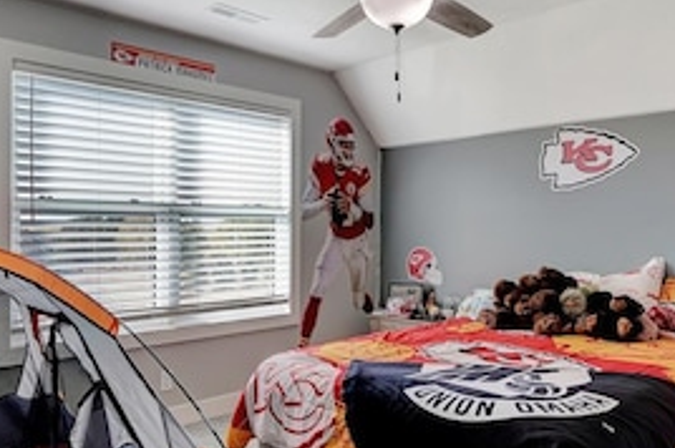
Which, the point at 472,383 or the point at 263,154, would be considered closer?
the point at 472,383

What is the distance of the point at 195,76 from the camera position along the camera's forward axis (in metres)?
3.82

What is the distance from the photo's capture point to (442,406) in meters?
1.90

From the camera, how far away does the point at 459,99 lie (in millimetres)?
4132

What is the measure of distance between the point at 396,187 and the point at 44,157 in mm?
2679

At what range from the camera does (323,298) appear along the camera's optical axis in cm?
453

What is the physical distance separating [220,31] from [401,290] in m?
2.35

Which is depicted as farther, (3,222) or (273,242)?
(273,242)

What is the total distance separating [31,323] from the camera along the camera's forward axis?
7.72 feet

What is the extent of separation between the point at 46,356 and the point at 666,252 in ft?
10.8

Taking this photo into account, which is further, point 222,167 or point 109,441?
point 222,167

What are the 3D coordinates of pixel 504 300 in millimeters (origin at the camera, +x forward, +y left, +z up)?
(3418, -1026, -472)

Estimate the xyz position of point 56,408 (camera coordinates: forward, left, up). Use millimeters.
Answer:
(2288, 1088, -731)

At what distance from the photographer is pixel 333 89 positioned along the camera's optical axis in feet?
15.2

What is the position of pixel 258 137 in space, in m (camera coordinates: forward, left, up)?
(4.19, 0.55, 0.61)

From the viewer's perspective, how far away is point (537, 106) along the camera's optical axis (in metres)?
3.81

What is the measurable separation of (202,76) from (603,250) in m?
2.83

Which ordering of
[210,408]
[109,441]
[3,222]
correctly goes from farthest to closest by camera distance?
[210,408] → [3,222] → [109,441]

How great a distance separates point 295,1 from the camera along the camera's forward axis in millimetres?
3182

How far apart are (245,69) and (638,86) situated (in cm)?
253

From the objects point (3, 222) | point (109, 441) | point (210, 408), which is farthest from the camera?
point (210, 408)

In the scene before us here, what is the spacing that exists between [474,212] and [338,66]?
153 centimetres

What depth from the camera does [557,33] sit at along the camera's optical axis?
335cm
